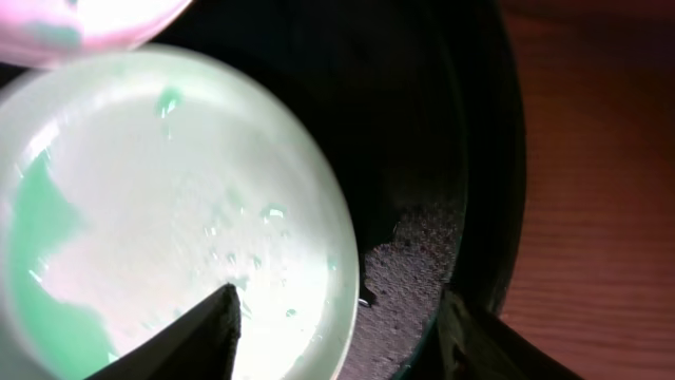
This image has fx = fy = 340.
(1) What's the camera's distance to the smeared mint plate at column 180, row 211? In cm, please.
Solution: Estimated at 15.9 centimetres.
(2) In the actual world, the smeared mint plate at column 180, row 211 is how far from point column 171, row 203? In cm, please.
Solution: It's about 0.6 centimetres.
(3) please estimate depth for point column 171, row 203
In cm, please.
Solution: 15.9 centimetres, roughly.
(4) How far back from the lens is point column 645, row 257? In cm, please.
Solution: The camera is 15.0 centimetres from point column 645, row 257.
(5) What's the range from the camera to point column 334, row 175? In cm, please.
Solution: About 15.5 centimetres.
